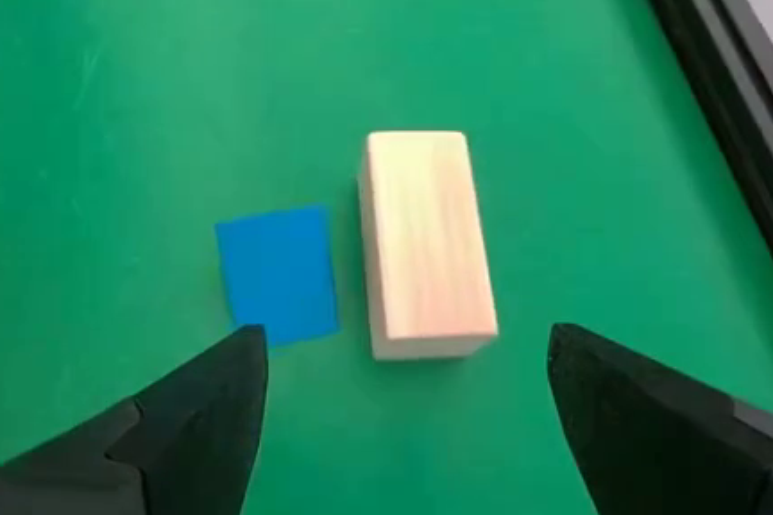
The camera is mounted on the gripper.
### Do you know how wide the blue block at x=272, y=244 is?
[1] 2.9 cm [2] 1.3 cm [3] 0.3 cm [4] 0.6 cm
1

